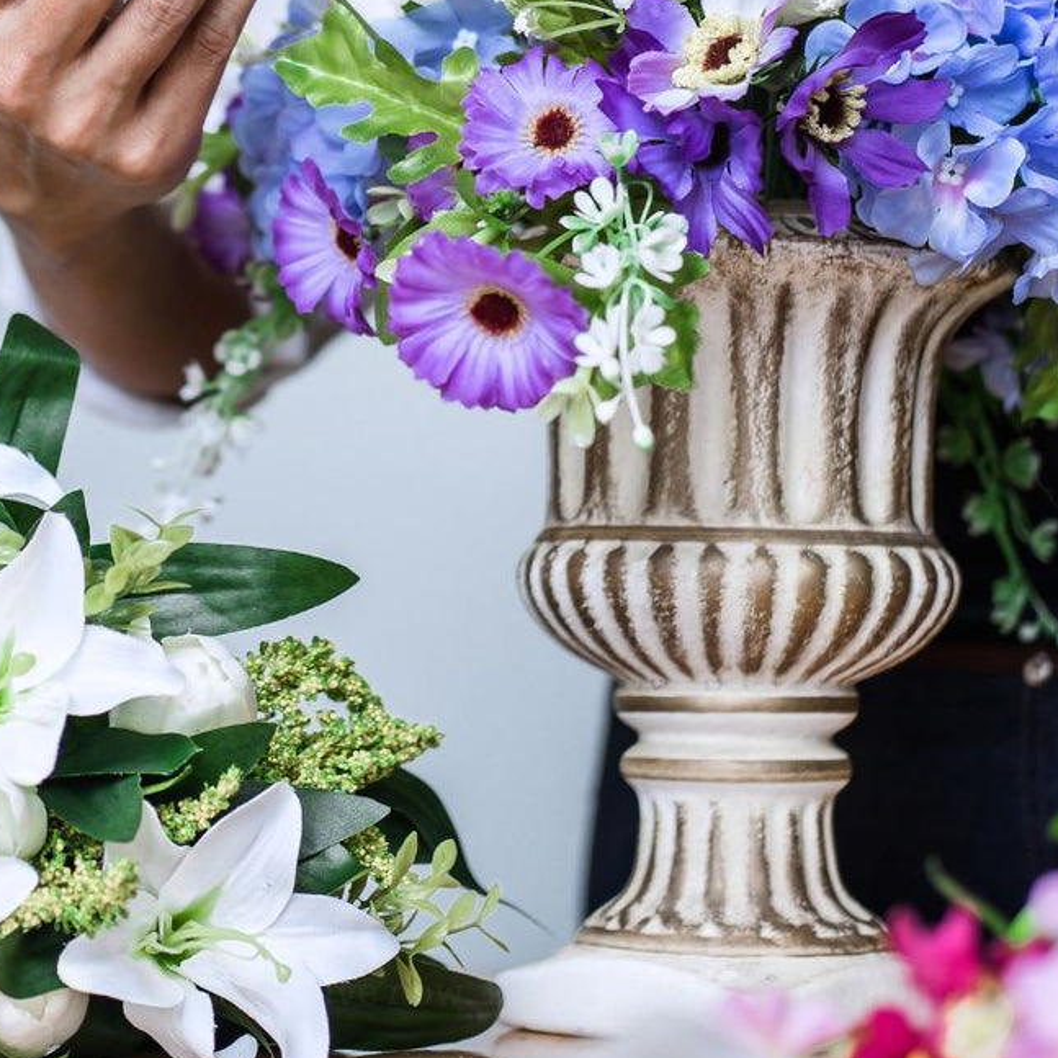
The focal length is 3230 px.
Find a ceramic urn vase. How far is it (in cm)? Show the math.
Position in the image: (751, 623)
Edge pixels: (671, 1006), (824, 242)
Size in pixels = √((824 - 671)² + (1006 - 242)²) = 779 px
Physical size ≈ 23.4 cm
Distance = focal length × physical size / size in pixels = 3230 × 23.4 / 779 = 97.0 cm
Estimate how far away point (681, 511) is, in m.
0.972
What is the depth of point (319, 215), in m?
0.976
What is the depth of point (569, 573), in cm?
98.0
